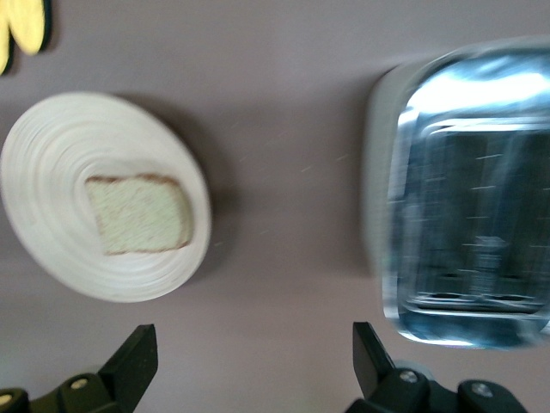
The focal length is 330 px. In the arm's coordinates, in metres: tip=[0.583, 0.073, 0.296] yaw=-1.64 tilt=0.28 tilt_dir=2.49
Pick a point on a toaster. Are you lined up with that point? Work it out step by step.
Toaster: at (467, 198)
Where the gripper would land: (301, 177)
Error right in the picture ≈ 0.143 m
Error up in the picture ≈ 0.030 m, after correcting for the viewing angle (in raw pixels, the point is below the landing spot)
Picture right, in the arm's axes = (cos(yaw), sin(yaw)) = (cos(-1.64), sin(-1.64)) = (-0.069, -0.998)
Picture up, in the arm's axes = (-sin(yaw), cos(yaw)) = (0.998, -0.069)
Move = error right × picture right + error up × picture up = 0.143 × (-0.069, -0.998) + 0.030 × (0.998, -0.069) = (0.020, -0.145) m
New position = tip + move = (0.583, 0.073) + (0.020, -0.145) = (0.603, -0.072) m
Distance to move = √(0.020² + (-0.145)²) = 0.146 m
Lined up (within 0.02 m)? 0.146 ≥ 0.02, so no
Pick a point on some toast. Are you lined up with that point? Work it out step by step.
Toast: at (142, 216)
Where the gripper would land: (301, 177)
Error right in the picture ≈ -0.226 m
Error up in the picture ≈ -0.061 m
Picture right, in the arm's axes = (cos(yaw), sin(yaw)) = (cos(-1.64), sin(-1.64)) = (-0.069, -0.998)
Picture up, in the arm's axes = (-sin(yaw), cos(yaw)) = (0.998, -0.069)
Move = error right × picture right + error up × picture up = -0.226 × (-0.069, -0.998) + (-0.061) × (0.998, -0.069) = (-0.045, 0.230) m
New position = tip + move = (0.583, 0.073) + (-0.045, 0.230) = (0.538, 0.303) m
Distance to move = √((-0.045)² + 0.230²) = 0.234 m
Lined up (within 0.02 m)? 0.234 ≥ 0.02, so no
